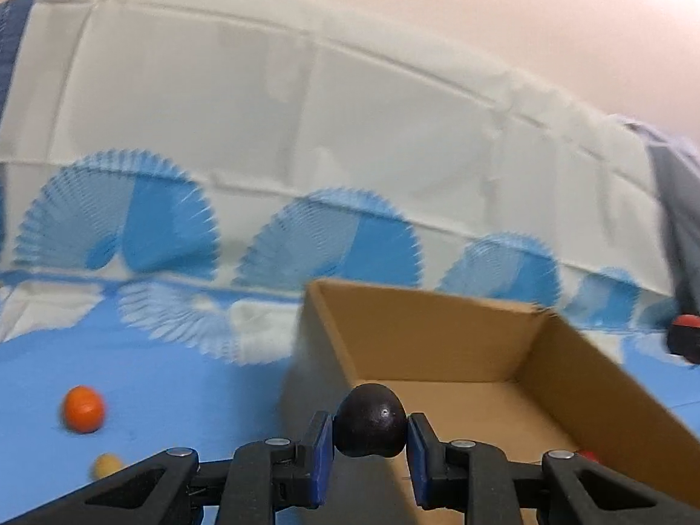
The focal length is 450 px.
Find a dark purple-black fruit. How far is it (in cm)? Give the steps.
Pixel: (371, 420)
Opposite edges: (370, 383), (370, 455)
Span in the image = 455 - 383 = 72 px
Actual span ~ 2.4 cm
Depth = focal length * actual span / span in the image = 450 * 2.4 / 72 = 15.0 cm
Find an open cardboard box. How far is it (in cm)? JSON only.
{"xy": [645, 412], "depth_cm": 35.3}
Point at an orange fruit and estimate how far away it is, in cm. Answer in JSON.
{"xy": [83, 407], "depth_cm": 30.4}
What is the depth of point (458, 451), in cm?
10.3
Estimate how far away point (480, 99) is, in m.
0.634
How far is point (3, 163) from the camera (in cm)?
38.8
